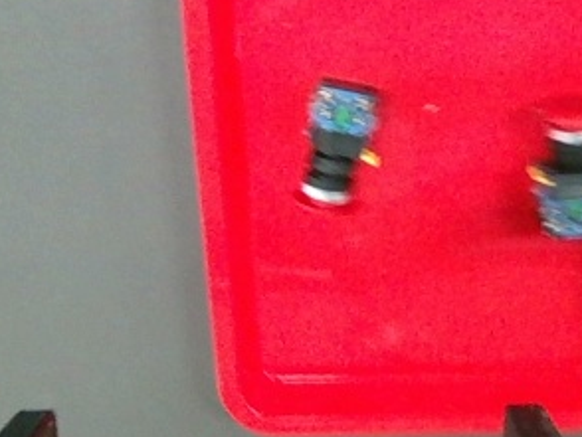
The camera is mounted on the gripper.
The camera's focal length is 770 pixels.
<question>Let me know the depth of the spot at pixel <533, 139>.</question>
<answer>Around 449mm</answer>
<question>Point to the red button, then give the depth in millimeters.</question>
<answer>The camera can't see the red button from here.</answer>
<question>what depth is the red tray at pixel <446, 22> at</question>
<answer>Around 426mm</answer>
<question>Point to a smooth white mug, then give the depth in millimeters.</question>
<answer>I can't see the smooth white mug here.</answer>
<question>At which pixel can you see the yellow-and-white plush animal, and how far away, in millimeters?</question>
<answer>I can't spot any yellow-and-white plush animal.</answer>
